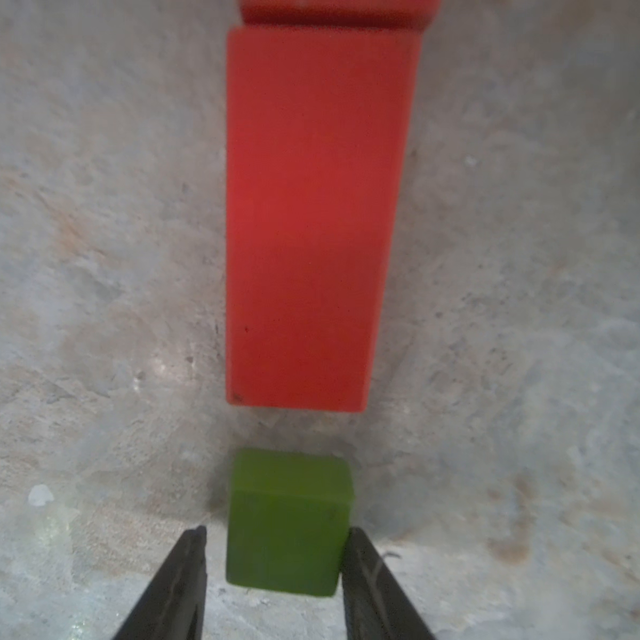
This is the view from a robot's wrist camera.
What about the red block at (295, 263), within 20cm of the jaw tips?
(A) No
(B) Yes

B

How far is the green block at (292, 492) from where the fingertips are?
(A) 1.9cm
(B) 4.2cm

A

